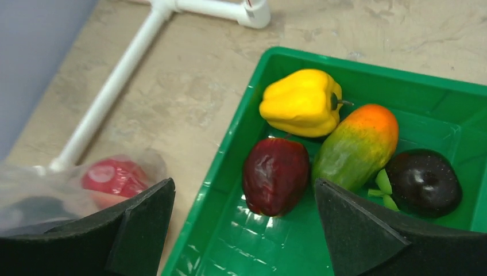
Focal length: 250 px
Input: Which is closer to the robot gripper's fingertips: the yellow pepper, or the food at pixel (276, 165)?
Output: food
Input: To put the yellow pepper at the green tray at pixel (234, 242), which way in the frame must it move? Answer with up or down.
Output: down
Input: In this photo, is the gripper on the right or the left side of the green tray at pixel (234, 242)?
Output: right
